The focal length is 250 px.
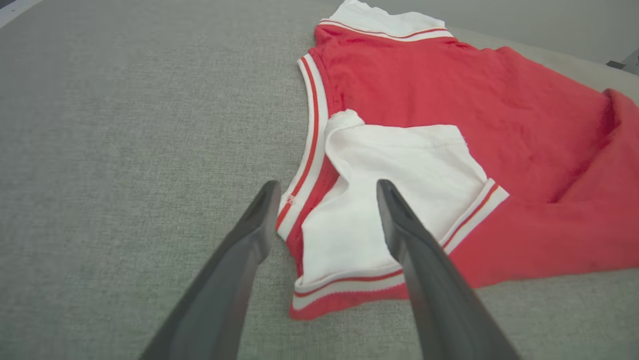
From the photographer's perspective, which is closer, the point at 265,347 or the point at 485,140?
the point at 265,347

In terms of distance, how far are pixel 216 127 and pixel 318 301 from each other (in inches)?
5.29

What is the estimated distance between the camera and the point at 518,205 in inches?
7.13

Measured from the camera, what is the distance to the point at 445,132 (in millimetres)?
187

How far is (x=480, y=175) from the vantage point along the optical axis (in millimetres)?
172

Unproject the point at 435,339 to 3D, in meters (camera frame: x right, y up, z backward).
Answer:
(0.027, -0.040, -0.056)

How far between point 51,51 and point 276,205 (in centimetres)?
27.2

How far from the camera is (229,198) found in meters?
0.153

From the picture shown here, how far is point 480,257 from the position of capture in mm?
154

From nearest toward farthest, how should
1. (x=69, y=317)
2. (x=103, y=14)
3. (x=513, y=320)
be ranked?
1. (x=69, y=317)
2. (x=513, y=320)
3. (x=103, y=14)

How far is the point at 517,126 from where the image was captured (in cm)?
22.6

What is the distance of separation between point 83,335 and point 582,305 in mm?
303

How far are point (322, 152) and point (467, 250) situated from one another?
115mm

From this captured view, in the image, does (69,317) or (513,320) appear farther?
(513,320)

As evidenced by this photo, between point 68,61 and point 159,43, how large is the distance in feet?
0.243

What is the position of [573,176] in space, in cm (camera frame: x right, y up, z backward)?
(22.3, -0.5, -20.4)

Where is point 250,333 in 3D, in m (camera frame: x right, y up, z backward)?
(-0.035, -0.084, -0.124)

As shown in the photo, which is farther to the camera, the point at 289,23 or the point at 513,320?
the point at 289,23

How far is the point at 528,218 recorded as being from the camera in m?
0.177

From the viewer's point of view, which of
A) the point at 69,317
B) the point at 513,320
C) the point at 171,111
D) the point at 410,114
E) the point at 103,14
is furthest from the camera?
the point at 103,14

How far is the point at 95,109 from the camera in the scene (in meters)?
0.172

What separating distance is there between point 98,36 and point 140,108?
0.115 metres

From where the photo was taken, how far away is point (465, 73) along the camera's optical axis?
0.256 m
